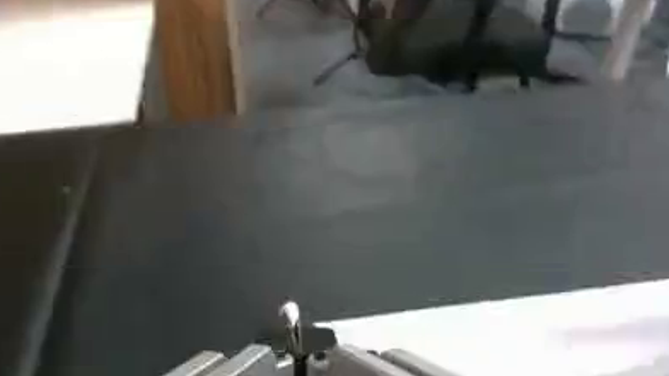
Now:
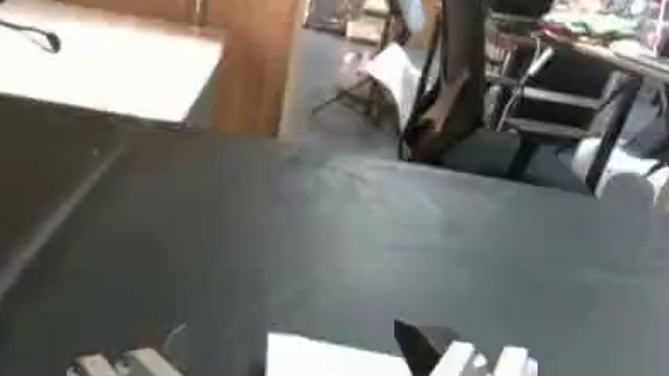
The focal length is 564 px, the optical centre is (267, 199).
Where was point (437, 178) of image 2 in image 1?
[397, 112]
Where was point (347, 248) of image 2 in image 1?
[331, 225]
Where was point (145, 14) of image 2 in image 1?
out of view
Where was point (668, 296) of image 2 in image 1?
[637, 186]
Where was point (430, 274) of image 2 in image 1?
[415, 230]
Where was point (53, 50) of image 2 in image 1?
out of view
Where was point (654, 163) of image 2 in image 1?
out of view
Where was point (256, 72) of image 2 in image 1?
[194, 17]
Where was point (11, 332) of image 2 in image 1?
out of view
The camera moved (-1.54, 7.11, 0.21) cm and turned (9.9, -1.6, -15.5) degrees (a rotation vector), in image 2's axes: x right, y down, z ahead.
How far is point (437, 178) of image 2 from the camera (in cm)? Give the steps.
In image 1: (397, 112)
Lens distortion: small
Corrected for the turn = (397, 112) rotated by (-9.9, 1.6, 15.5) degrees = (418, 249)
Disparity in y = 249 - 178 = 71 px
Pixels from centre = 249 - 199 = 50 px
Depth = (focal length * move down - pixels from centre * move ahead) / disparity = (564 * 7.11 - 50 * 0.21) / 71 = (4010.04 - 10.5) / 71 = 3999.54 / 71 = 56.3 cm
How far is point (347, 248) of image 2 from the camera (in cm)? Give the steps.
In image 1: (331, 225)
Lens distortion: small
Corrected for the turn = (331, 225) rotated by (-9.9, 1.6, 15.5) degrees = (326, 343)
Disparity in y = 343 - 248 = 95 px
Pixels from centre = 343 - 199 = 144 px
Depth = (focal length * move down - pixels from centre * move ahead) / disparity = (564 * 7.11 - 144 * 0.21) / 95 = (4010.04 - 30.24) / 95 = 3979.8 / 95 = 41.9 cm
